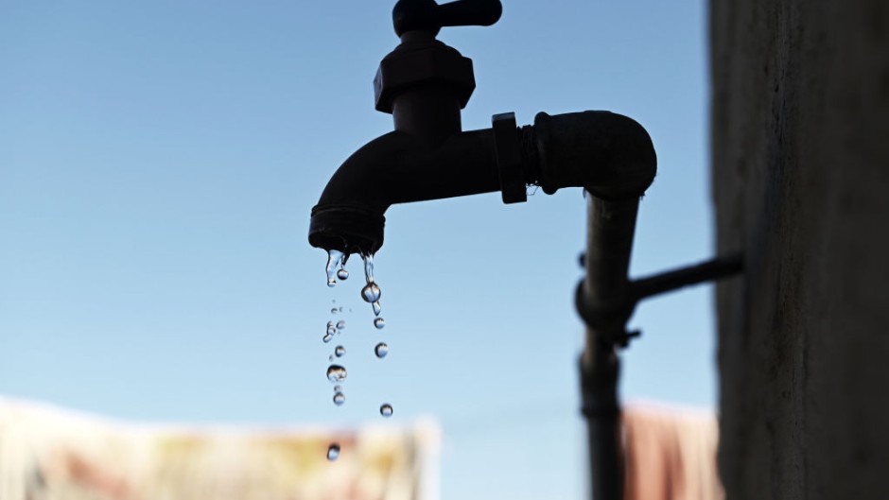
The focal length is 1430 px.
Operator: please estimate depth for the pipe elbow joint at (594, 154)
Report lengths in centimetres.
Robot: approx. 41.3 centimetres
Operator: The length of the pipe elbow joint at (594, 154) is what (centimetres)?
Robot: approx. 3.6 centimetres
